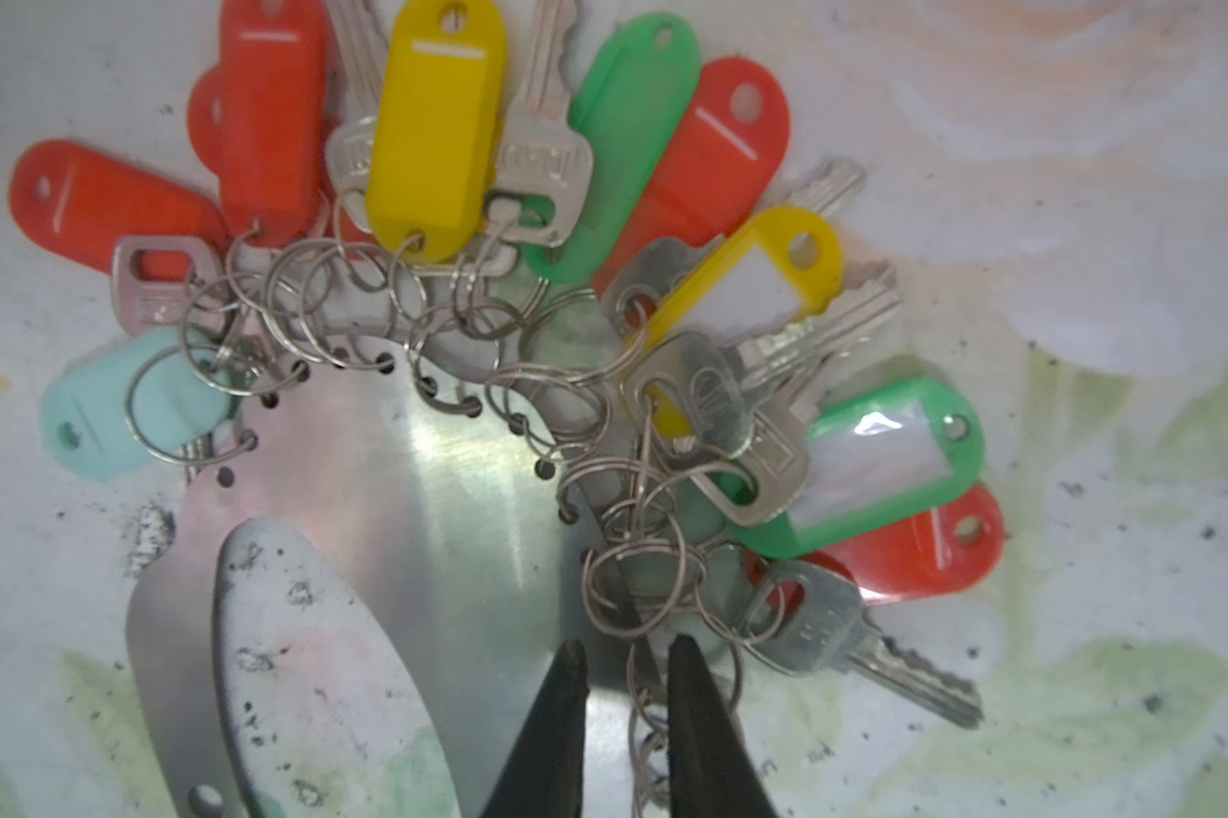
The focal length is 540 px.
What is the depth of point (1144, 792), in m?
0.107
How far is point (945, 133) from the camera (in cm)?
9.8
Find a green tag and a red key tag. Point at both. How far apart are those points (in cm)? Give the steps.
Green tag: at (645, 71), depth ≈ 9.6 cm
Red key tag: at (88, 200), depth ≈ 11.1 cm
Offset across the image ≈ 11.6 cm
Depth offset = 11.1 − 9.6 = 1.5 cm
Total distance = √(offset across the image² + depth offset²) = √(11.6² + 1.5²) = 11.7 cm
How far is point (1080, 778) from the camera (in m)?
0.108
